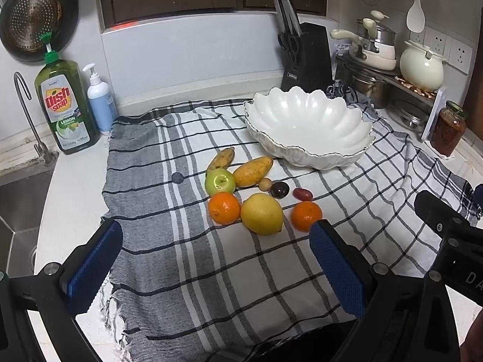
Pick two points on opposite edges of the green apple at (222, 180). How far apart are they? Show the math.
True size ≈ 4.6 cm
Endpoints: (204, 183), (234, 179)
Size in the image = √((234 - 204)² + (183 - 179)²) = 30 px
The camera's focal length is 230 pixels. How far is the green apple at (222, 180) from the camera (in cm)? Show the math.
Depth = focal length · true size / size in the image = 230 · 4.6 / 30 = 35.3 cm
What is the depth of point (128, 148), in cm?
47.8
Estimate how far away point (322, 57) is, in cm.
56.7
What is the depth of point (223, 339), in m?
0.196
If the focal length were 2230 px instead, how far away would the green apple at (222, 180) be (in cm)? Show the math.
Depth = focal length · true size / size in the image = 2230 · 4.6 / 30 = 341.9 cm
